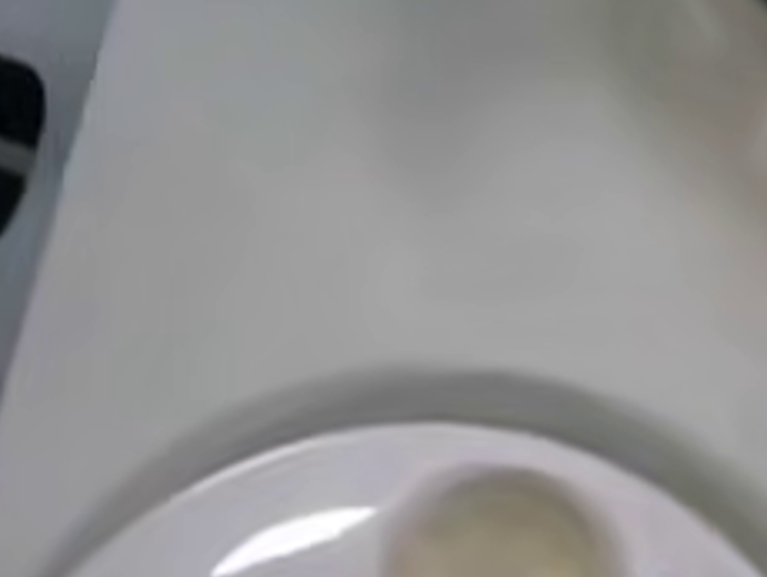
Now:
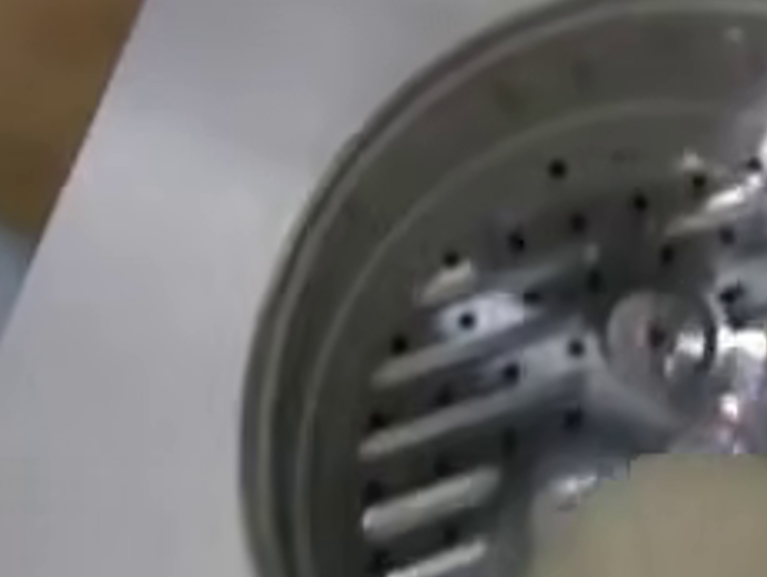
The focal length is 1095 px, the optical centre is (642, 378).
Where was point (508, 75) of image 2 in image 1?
out of view
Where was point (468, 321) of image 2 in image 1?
out of view
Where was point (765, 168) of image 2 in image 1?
out of view
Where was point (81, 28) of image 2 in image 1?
out of view
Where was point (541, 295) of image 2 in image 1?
out of view
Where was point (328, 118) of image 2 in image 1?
out of view
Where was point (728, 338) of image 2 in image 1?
out of view
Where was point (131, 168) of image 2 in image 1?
out of view
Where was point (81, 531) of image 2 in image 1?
out of view
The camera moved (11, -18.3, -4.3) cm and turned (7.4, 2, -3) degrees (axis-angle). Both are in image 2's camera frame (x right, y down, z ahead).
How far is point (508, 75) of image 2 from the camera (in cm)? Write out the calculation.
Match in image 1: out of view, so can't triangulate
Depth ≈ 36.0 cm
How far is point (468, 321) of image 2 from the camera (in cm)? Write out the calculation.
Match in image 1: out of view, so can't triangulate
Depth ≈ 39.6 cm
